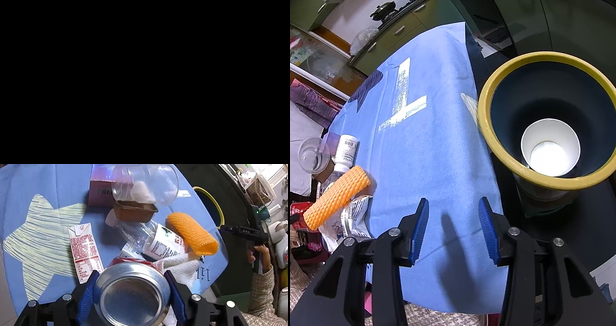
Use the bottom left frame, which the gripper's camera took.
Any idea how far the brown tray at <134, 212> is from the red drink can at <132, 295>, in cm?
12.6

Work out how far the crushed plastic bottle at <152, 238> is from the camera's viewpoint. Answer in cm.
19.8

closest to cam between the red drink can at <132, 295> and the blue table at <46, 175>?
red drink can

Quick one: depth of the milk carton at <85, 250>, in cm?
16.4

